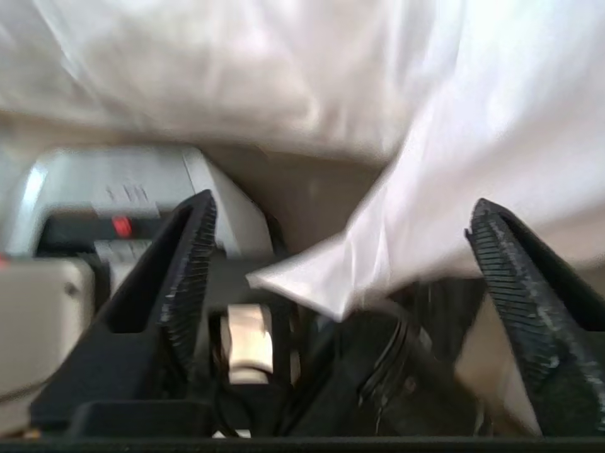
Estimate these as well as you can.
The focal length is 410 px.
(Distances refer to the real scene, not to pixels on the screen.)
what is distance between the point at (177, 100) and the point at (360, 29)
18.1 cm
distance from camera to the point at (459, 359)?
85.4 cm
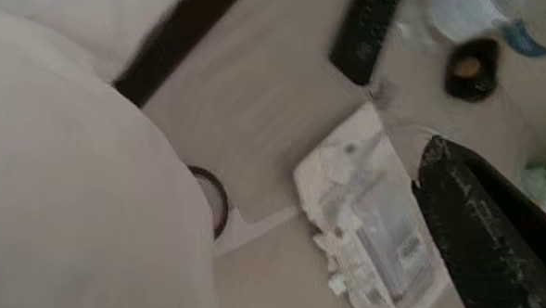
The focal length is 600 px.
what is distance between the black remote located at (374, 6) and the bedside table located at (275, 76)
13.4 cm
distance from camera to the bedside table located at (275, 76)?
49.4 cm
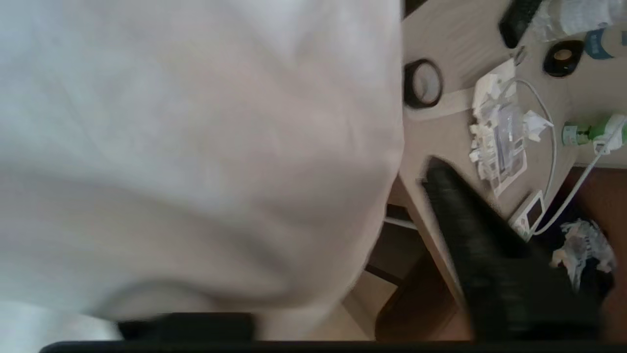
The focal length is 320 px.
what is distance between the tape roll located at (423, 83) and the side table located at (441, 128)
7.1 cm
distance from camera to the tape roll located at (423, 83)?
35.4 cm
